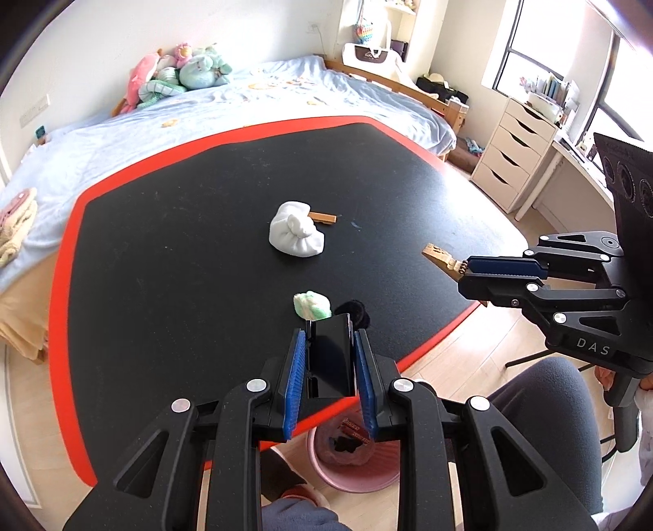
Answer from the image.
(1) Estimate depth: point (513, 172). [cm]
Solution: Approx. 111.6 cm
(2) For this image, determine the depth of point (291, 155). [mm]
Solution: Approx. 389 mm
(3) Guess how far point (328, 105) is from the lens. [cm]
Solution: Approx. 76.7 cm
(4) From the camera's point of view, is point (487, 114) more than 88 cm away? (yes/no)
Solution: Yes
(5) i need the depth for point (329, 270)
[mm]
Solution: Approx. 262 mm
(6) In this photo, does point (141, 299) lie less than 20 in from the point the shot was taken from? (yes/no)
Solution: Yes
